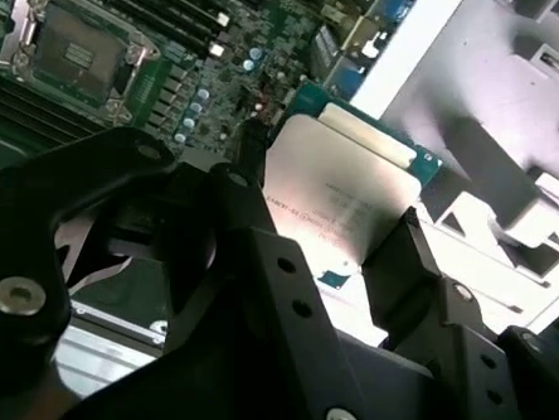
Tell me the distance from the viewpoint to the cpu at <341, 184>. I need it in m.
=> Around 0.150 meters.
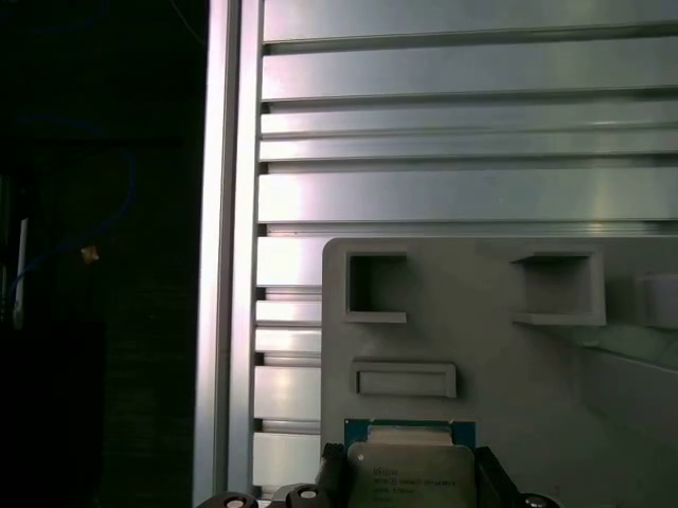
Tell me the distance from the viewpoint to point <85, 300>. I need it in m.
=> Around 1.191 meters.
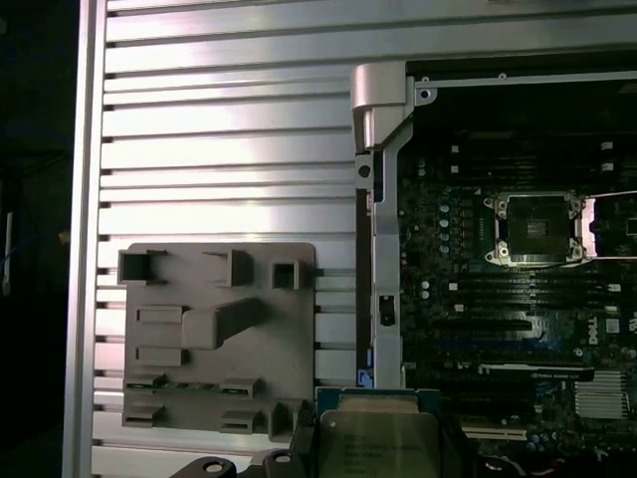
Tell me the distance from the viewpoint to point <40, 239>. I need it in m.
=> Around 1.390 meters.
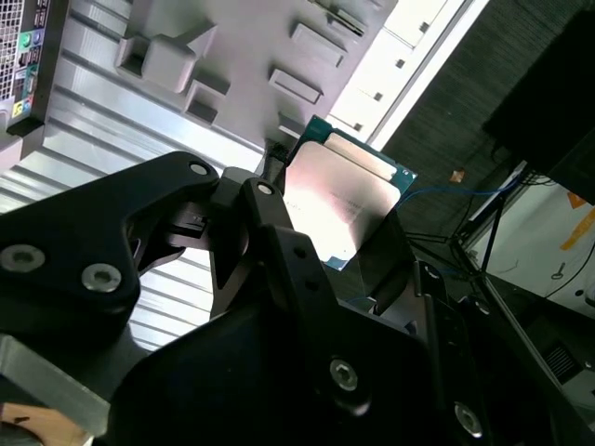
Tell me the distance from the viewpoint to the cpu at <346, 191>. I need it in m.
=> Around 0.150 meters.
